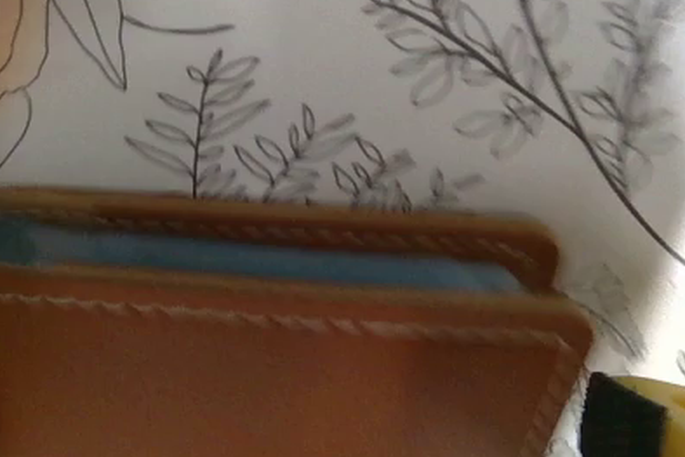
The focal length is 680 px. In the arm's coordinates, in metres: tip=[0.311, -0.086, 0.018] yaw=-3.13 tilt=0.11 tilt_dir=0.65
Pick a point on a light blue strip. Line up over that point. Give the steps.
Light blue strip: pixel (228, 254)
Going straight down, the gripper lands at: (276, 412)
Error right in the image: about -0.006 m
Error up in the image: about 0.025 m
Image right, in the arm's axes = (cos(yaw), sin(yaw)) = (cos(-3.13), sin(-3.13)) = (-1.000, -0.012)
Image up, in the arm's axes = (-sin(yaw), cos(yaw)) = (0.012, -1.000)
Move = error right * image right + error up * image up = -0.006 * (-1.000, -0.012) + 0.025 * (0.012, -1.000) = (0.006, -0.025) m
New position = tip + move = (0.311, -0.086) + (0.006, -0.025) = (0.317, -0.111) m
Distance to move = sqrt(0.006^2 + (-0.025)^2) = 0.026 m
Lined up before moving (within 0.02 m)? 0.026 >= 0.02, so no
